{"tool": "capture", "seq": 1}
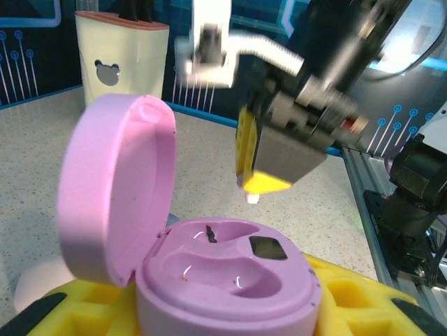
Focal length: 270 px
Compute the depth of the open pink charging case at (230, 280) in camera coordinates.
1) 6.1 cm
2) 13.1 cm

1

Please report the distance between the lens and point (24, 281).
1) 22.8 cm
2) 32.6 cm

1

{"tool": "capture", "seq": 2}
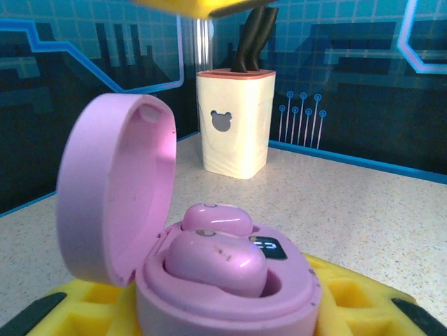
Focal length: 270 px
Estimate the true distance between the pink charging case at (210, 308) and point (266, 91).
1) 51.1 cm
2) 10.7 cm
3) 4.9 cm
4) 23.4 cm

1

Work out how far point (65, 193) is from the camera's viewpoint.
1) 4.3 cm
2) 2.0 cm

1

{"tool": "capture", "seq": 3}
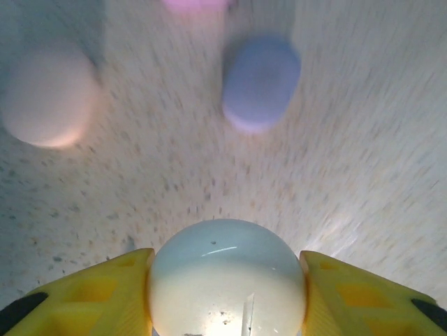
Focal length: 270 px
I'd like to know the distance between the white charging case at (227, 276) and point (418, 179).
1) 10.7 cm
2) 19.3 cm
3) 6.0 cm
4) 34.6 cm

2

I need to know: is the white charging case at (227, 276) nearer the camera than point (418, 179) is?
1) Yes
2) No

1

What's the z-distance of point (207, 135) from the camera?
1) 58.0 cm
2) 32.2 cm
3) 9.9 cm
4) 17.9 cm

4

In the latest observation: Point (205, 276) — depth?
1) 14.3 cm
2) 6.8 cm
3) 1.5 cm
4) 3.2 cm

2

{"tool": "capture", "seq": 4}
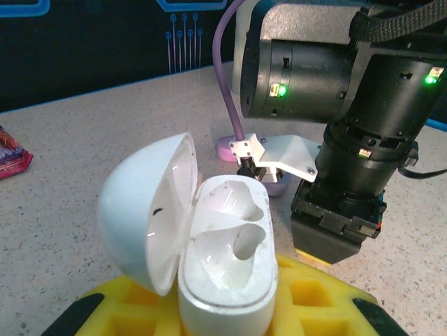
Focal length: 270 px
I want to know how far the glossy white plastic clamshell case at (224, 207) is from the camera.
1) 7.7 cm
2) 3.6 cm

1

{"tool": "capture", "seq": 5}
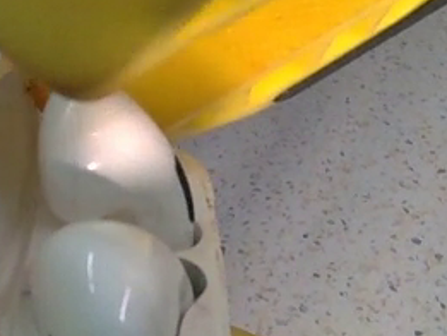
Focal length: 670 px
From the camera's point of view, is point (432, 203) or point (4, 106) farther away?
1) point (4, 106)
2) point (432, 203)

2

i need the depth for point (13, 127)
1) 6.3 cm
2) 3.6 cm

1

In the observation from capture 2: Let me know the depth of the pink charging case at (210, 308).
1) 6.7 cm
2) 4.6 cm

2

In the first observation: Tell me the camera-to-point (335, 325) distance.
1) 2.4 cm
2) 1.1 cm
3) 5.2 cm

3

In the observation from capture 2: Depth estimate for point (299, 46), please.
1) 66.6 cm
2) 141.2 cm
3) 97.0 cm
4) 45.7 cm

1

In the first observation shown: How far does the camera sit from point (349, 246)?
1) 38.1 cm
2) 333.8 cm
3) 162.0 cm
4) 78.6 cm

1

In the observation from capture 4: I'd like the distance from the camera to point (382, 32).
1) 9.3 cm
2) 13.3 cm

2

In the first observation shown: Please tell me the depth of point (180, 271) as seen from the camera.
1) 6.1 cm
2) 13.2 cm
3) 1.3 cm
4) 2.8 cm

1

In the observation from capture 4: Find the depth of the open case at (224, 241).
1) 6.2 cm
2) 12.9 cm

1

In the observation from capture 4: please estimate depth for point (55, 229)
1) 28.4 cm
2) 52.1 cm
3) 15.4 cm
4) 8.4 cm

1

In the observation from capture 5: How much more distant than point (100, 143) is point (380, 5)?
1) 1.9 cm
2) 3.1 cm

2

